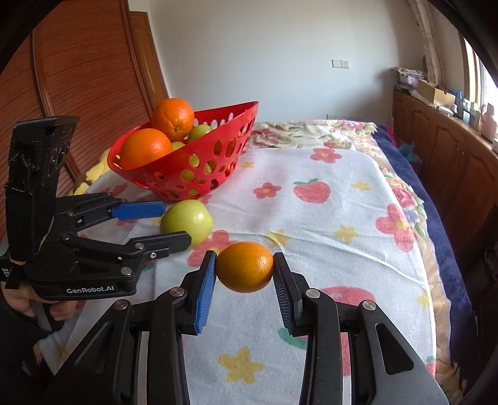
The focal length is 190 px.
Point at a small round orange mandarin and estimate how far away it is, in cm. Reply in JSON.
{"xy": [245, 267], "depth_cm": 10.1}
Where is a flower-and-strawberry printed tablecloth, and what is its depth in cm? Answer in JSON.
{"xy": [336, 224], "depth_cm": 18.6}
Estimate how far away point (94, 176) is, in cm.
58.9
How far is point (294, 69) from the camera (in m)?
1.488
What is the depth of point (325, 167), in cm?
27.0
